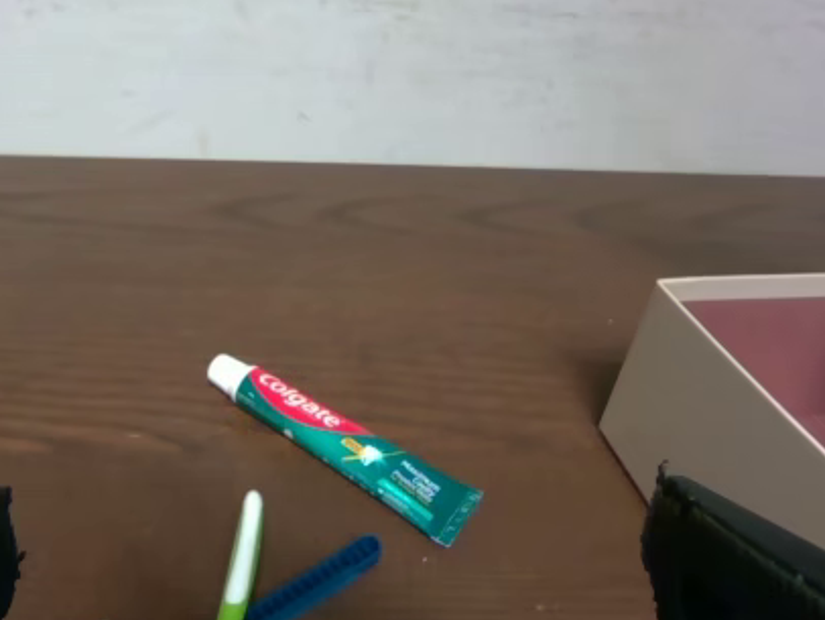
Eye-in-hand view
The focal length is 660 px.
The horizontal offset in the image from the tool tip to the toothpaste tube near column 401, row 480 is 37 millimeters right.
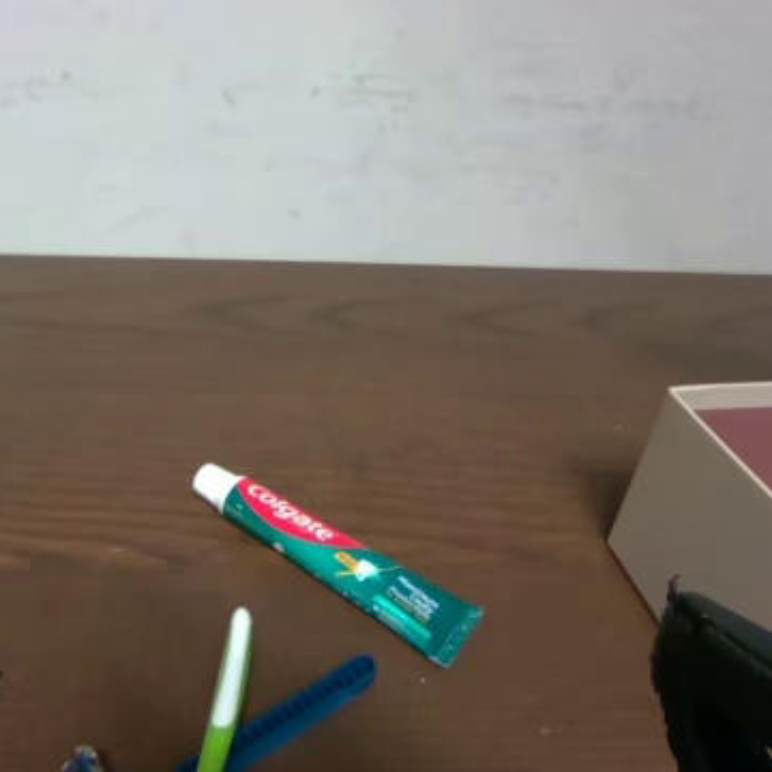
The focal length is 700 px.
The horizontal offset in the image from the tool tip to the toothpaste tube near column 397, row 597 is 37 millimeters right.
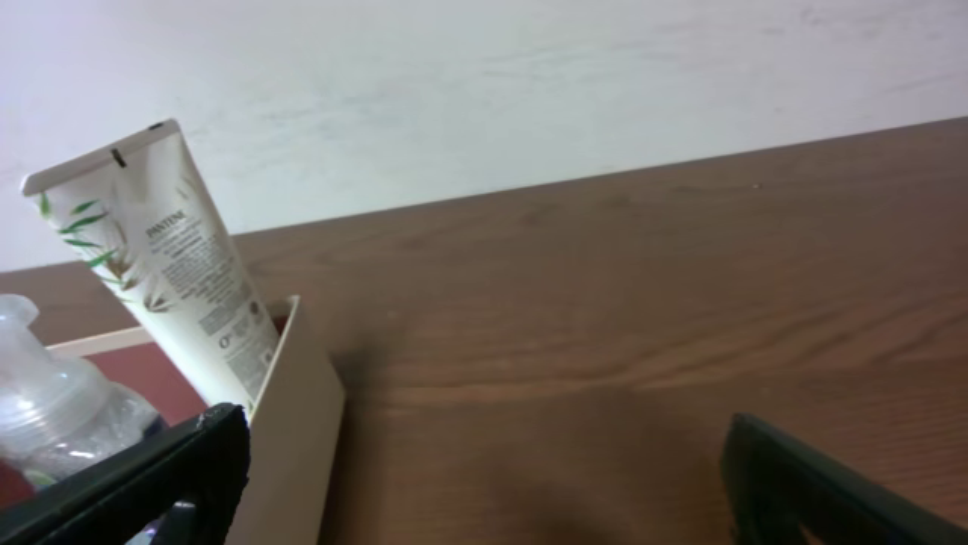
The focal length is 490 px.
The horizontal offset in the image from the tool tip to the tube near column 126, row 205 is 161 millimeters left.
